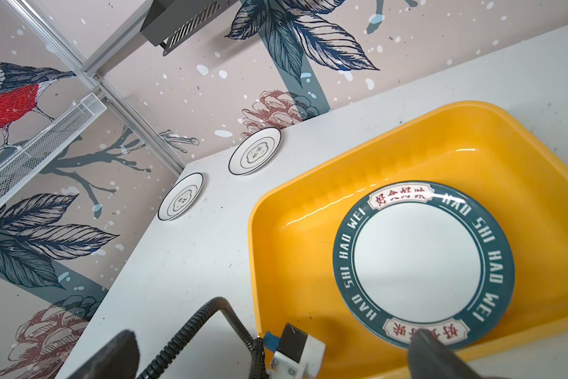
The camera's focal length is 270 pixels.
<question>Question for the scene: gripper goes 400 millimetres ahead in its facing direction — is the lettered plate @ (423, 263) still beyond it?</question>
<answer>No</answer>
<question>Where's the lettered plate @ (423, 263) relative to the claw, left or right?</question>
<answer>right</answer>
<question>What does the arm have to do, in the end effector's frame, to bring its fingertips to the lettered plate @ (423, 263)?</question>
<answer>Right 177 millimetres, down 134 millimetres and forward 193 millimetres</answer>
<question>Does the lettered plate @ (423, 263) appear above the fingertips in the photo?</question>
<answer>Yes</answer>
